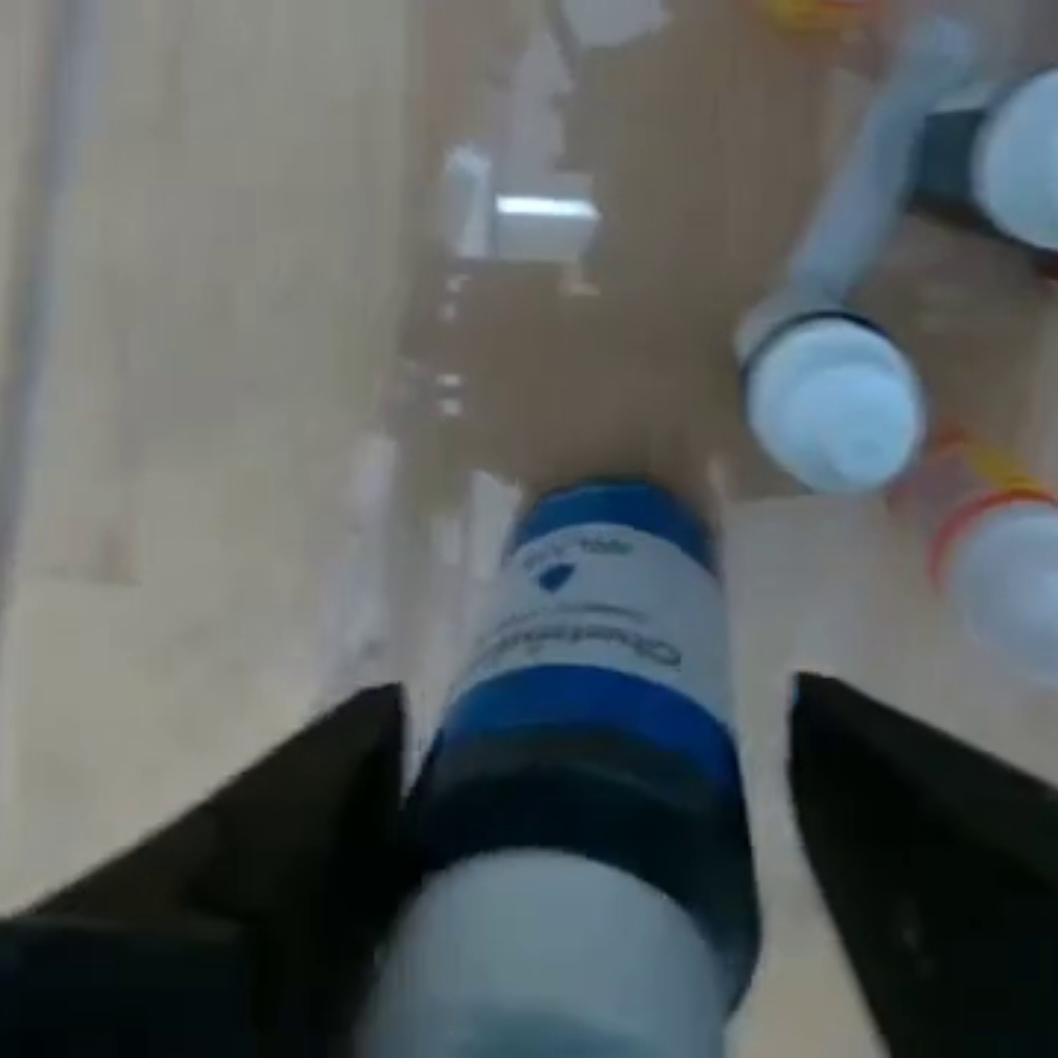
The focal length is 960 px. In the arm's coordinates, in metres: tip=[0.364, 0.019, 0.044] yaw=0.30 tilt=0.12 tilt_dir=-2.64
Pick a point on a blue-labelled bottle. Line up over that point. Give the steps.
Blue-labelled bottle: at (582, 635)
Where the gripper would land: (598, 546)
Offset right in the picture ≈ 0.000 m
Offset up in the picture ≈ 0.013 m, ignoring height (the point only appears below the landing spot because of the viewpoint)
Picture right, in the arm's axes = (cos(yaw), sin(yaw)) = (cos(0.30), sin(0.30)) = (0.955, 0.296)
Picture up, in the arm's axes = (-sin(yaw), cos(yaw)) = (-0.296, 0.955)
Move = offset right × picture right + offset up × picture up = 0.000 × (0.955, 0.296) + 0.013 × (-0.296, 0.955) = (-0.004, 0.012) m
New position = tip + move = (0.364, 0.019) + (-0.004, 0.012) = (0.360, 0.031) m
Distance to move = √((-0.004)² + 0.012²) = 0.013 m
Lined up to begin with (within 0.02 m)? 0.013 < 0.02, so yes
